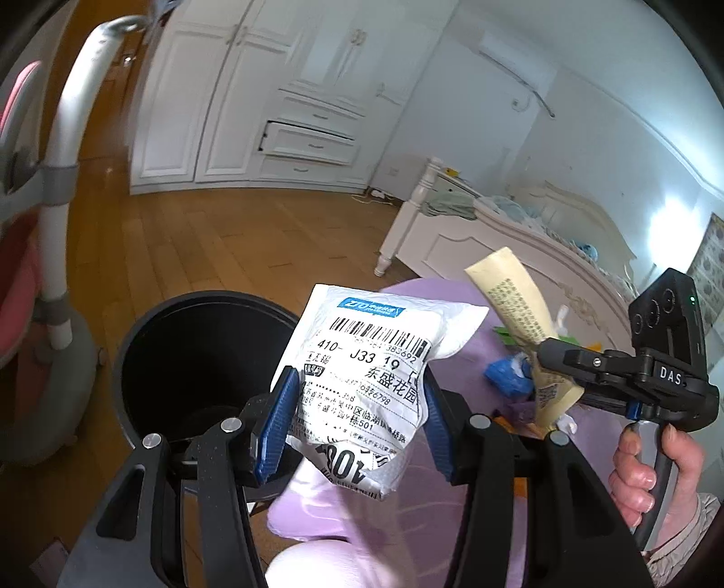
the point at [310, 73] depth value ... 144 centimetres
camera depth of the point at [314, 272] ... 131 centimetres
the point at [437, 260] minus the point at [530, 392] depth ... 107 centimetres
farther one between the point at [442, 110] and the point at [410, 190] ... The point at [410, 190]
